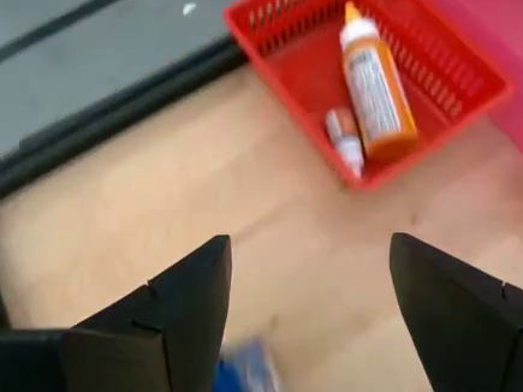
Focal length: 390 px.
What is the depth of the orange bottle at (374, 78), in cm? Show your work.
Actual size ≈ 3.3 cm
Edge pixels: (348, 87), (397, 71)
Size in pixels = √((397 − 348)² + (87 − 71)²) = 52 px
Depth = focal length × actual size ÷ size in pixels = 390 × 3.3 ÷ 52 = 24.8 cm
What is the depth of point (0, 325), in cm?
24.1
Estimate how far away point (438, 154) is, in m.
0.268
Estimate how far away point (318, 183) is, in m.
0.268
